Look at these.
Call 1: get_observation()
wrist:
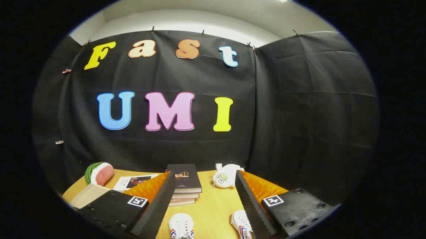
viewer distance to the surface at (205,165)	94 centimeters.
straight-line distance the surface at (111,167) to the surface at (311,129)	136 centimeters.
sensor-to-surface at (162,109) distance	82 centimeters.
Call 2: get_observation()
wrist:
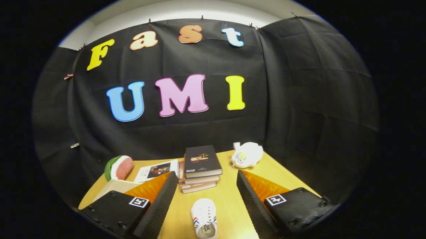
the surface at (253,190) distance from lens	9 centimeters.
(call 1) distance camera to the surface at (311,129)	59 centimeters.
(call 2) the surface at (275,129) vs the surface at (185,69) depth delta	21 centimeters.
